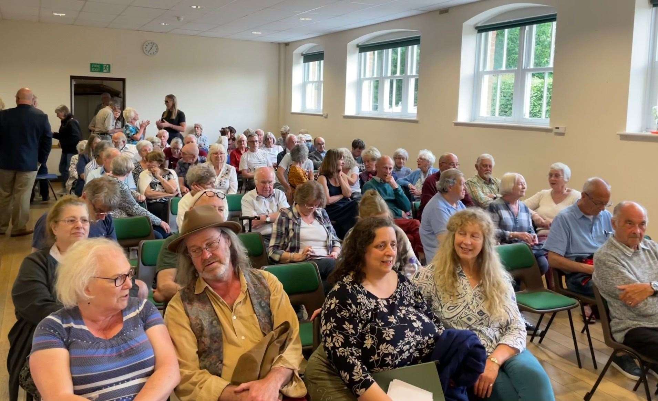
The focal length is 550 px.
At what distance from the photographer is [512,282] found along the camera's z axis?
11.1ft

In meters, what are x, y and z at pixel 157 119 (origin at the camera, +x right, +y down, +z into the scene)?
(-3.94, -1.86, 12.61)

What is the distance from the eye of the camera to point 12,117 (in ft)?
22.2

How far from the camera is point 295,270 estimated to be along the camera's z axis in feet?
10.2

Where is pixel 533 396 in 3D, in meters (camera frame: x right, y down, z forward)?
(0.85, 0.81, 2.29)

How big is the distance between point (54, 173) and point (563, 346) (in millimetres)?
11169

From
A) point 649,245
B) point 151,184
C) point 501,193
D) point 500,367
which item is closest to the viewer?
point 500,367

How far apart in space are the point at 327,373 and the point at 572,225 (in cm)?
255

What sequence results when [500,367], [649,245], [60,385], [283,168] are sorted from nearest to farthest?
[60,385], [500,367], [649,245], [283,168]

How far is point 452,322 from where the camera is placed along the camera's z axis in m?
2.55

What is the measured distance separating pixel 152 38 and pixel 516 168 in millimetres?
8807

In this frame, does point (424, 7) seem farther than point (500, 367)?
Yes

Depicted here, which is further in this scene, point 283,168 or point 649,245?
point 283,168

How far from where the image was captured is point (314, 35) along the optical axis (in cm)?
1233

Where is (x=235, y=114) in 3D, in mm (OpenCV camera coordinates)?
(-2340, -2147, 13680)

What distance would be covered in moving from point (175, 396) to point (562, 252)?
2931 mm

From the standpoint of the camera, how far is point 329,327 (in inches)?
86.0

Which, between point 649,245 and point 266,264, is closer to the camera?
point 649,245

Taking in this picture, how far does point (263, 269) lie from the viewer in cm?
309

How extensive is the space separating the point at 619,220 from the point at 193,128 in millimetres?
11260

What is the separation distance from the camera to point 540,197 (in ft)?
17.6

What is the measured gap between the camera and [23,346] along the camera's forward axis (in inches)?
93.4

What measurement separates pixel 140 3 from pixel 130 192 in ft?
17.5
